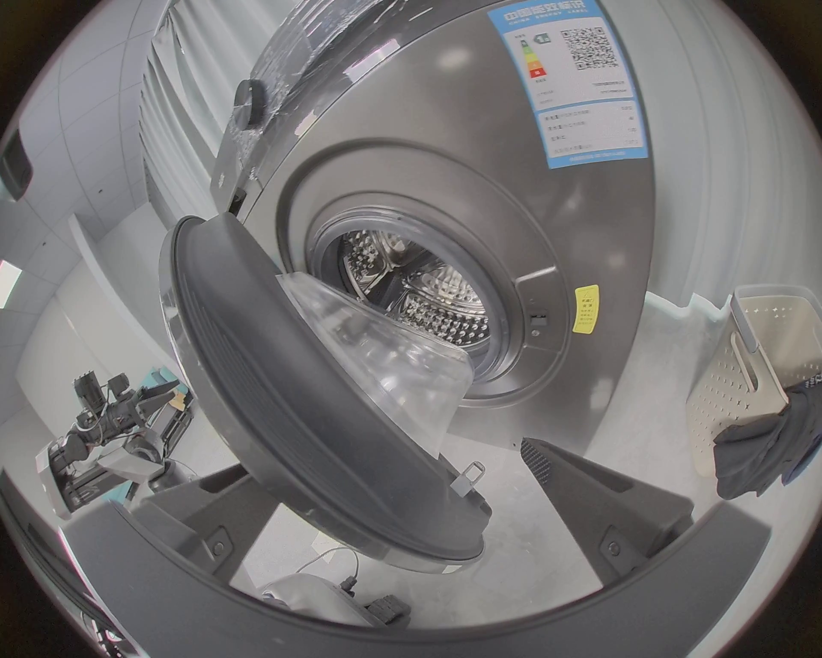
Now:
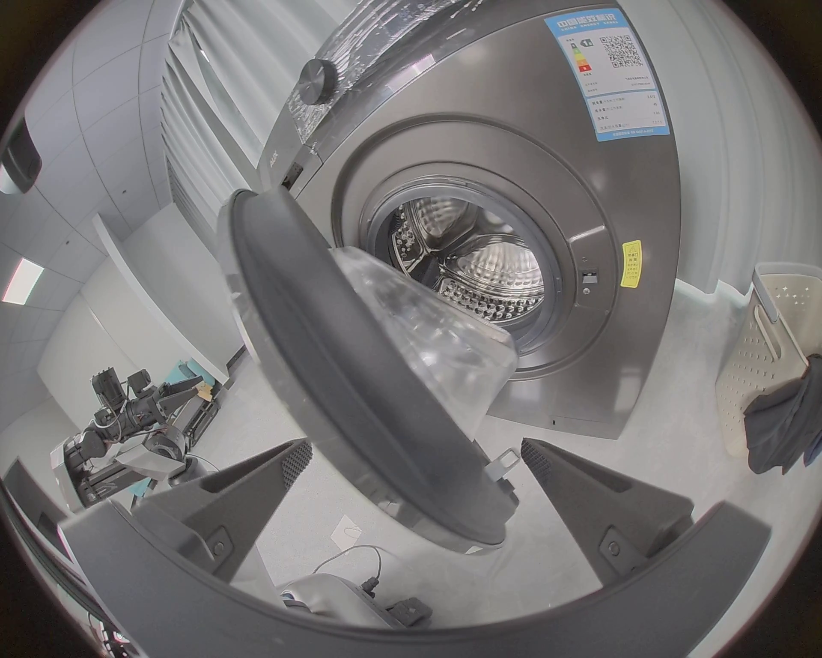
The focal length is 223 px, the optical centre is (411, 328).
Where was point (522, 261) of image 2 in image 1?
hidden
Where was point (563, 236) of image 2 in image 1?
[508, 277]
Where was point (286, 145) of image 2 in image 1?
[230, 167]
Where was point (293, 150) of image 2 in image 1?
[236, 174]
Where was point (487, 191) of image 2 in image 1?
[425, 227]
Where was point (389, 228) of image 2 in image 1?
[338, 252]
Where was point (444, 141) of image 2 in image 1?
[374, 170]
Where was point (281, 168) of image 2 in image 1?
[228, 191]
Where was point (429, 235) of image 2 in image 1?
[392, 250]
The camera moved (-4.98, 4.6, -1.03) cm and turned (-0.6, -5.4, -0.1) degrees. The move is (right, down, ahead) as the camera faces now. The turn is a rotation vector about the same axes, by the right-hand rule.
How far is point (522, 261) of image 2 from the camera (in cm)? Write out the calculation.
In image 1: hidden, so can't triangulate
Depth ≈ 51.9 cm
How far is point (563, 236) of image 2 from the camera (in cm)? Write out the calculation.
In image 1: (508, 277)
Lens distortion: too large to triangulate
Depth ≈ 19.5 cm
